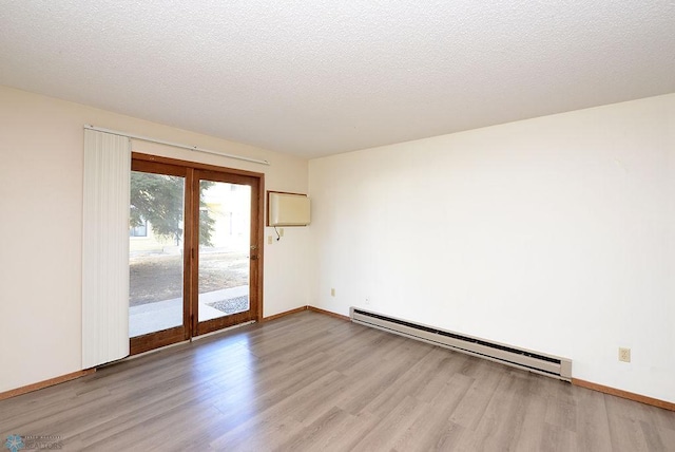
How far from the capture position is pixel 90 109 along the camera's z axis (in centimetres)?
271

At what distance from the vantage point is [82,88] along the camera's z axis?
2.32 meters

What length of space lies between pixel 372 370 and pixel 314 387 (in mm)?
644

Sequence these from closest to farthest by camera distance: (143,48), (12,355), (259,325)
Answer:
1. (143,48)
2. (12,355)
3. (259,325)

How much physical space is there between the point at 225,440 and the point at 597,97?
3.82m

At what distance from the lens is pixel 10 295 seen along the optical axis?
235 centimetres

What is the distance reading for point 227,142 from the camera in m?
3.79

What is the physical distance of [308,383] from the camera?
8.55 ft

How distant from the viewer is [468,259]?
3.28m

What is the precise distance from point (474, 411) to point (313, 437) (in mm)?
1260

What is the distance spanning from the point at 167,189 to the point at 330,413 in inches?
113

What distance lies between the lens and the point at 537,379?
8.87 feet

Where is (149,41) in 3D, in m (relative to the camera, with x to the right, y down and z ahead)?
(-1.11, -1.08, 1.70)

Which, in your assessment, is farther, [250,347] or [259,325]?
[259,325]

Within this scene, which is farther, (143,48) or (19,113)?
(19,113)

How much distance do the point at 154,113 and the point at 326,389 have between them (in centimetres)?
308

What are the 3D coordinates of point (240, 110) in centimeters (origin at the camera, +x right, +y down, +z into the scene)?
(-92, -110, 275)

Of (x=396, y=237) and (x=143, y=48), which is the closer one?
(x=143, y=48)

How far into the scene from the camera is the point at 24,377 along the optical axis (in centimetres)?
241

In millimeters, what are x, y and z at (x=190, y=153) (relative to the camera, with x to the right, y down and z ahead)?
(-1738, -854, 3412)

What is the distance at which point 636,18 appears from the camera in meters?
1.47

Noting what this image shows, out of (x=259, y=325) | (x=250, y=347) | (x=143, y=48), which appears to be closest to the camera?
(x=143, y=48)

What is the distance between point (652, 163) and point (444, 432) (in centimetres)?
269
